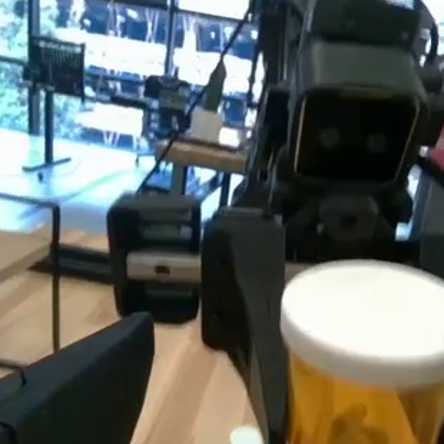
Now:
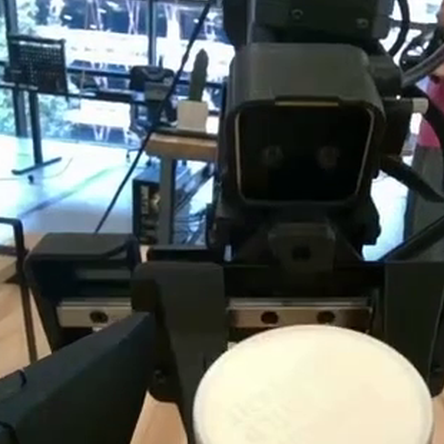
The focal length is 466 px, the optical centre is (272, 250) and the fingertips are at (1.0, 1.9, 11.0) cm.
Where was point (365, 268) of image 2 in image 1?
[396, 246]
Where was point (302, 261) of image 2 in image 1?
[348, 230]
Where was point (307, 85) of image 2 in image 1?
[365, 77]
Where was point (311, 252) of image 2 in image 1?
[356, 223]
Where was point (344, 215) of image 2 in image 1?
[384, 196]
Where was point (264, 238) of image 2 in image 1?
[314, 209]
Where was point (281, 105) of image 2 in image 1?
[342, 93]
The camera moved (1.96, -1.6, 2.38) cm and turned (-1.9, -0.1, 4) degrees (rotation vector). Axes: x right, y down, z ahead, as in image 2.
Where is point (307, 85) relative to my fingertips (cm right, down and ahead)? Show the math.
Match in image 1: (365, 77)
Lens distortion: small
Without the rotation = (365, 77) rotated by (1.9, 0.1, -4) degrees = (354, 53)
Shift in x = 354 − 307 = 47 px
Pixels from centre = 354 − 272 = 82 px
Depth = (focal length × move right − pixels from centre × move ahead) / shift = (466 × 1.96 − 82 × 2.38) / 47 = (913.36 − 195.16) / 47 = 718.2 / 47 = 15.3 cm
Right of the camera = (x − centre x) × depth / focal length = (307 − 272) × 15.3 / 466 = 1.1 cm
Down from the camera = (y − centre y) × depth / focal length = (85 − 250) × 15.3 / 466 = -5.4 cm
Offset = (right, down, depth) − fingertips = (1.1, -5.4, 15.3) − (1.0, 1.9, 11.0) = (0.1, -7.3, 4.3) cm
Between the fingers? no
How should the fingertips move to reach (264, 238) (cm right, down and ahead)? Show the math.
Match in image 1: (314, 209)
Lens distortion: small
Without the rotation = (314, 209) rotated by (1.9, 0.1, -4) degrees = (311, 191)
Shift in x = 311 − 264 = 47 px
Pixels from centre = 311 − 272 = 39 px
Depth = (focal length × move right − pixels from centre × move ahead) / shift = (466 × 1.96 − 39 × 2.38) / 47 = (913.36 − 92.82) / 47 = 820.54 / 47 = 17.5 cm
Right of the camera = (x − centre x) × depth / focal length = (264 − 272) × 17.5 / 466 = -0.3 cm
Down from the camera = (y − centre y) × depth / focal length = (238 − 250) × 17.5 / 466 = -0.5 cm
Offset = (right, down, depth) − fingertips = (-0.3, -0.5, 17.5) − (1.0, 1.9, 11.0) = (-1.3, -2.4, 6.5) cm
Between the fingers? no
